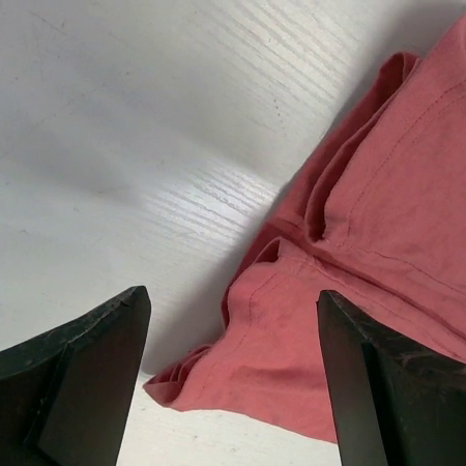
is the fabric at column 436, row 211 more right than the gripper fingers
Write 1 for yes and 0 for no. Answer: 1
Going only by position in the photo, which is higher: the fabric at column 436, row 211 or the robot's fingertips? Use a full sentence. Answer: In the photo, the fabric at column 436, row 211 appears higher than the robot's fingertips.
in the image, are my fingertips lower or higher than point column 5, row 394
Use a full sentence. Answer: In the image, the fingertips appear higher than point column 5, row 394.
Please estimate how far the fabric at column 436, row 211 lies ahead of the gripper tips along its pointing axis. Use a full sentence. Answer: Along the gripper's pointing direction, the fabric at column 436, row 211 lies ahead of the fingertips by 0.064 metres.
